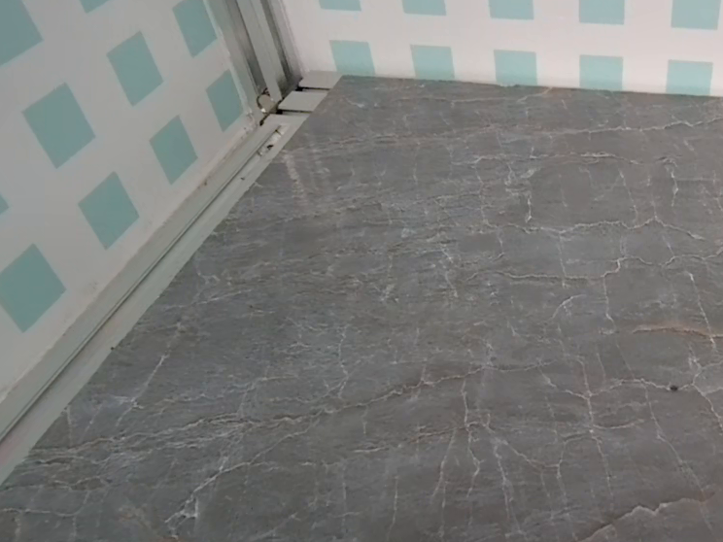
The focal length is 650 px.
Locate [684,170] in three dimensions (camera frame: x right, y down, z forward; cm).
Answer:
(16.7, -5.1, 31.3)

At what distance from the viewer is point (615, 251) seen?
283 millimetres

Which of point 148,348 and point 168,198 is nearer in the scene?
point 148,348

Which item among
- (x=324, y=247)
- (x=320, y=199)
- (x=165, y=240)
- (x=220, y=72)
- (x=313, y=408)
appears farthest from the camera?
(x=220, y=72)

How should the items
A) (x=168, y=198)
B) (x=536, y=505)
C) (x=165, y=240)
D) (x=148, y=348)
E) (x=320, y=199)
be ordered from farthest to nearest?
1. (x=168, y=198)
2. (x=165, y=240)
3. (x=320, y=199)
4. (x=148, y=348)
5. (x=536, y=505)

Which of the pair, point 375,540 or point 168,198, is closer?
point 375,540

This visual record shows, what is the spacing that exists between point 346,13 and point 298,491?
0.336 metres

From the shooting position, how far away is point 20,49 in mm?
379

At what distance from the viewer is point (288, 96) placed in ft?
1.675

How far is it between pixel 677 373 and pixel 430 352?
99 mm

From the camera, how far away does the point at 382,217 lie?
341 mm

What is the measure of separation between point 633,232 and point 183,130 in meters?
0.299

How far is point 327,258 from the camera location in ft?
1.074

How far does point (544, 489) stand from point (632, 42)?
30.5cm

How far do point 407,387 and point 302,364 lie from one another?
0.045 metres

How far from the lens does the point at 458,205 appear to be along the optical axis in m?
0.334

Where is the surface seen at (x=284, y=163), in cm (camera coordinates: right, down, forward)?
(-3.6, -5.5, 39.6)

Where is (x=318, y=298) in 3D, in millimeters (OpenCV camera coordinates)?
(-15, 11, 308)

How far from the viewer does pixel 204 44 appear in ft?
1.589

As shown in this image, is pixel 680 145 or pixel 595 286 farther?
pixel 680 145

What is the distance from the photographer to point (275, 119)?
1.547 feet

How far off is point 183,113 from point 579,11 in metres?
0.257

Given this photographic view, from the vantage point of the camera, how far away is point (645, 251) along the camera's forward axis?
277 mm
